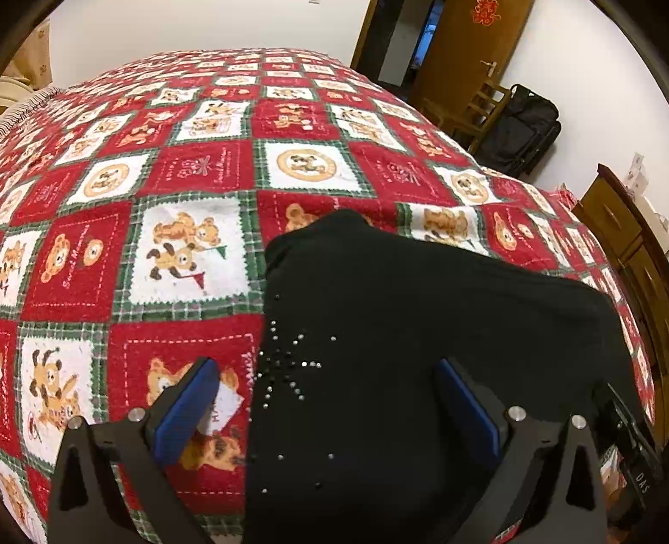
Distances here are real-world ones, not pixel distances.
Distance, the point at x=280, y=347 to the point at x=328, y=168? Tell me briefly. Estimated: 171 millimetres.
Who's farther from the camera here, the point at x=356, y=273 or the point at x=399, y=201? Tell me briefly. Probably the point at x=399, y=201.
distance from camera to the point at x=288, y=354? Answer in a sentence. I'd estimate 96 millimetres.
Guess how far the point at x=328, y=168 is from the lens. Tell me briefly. Roughly 217 millimetres.
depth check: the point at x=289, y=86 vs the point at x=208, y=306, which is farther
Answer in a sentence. The point at x=289, y=86 is deeper.
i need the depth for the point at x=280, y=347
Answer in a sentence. The depth is 98 millimetres.
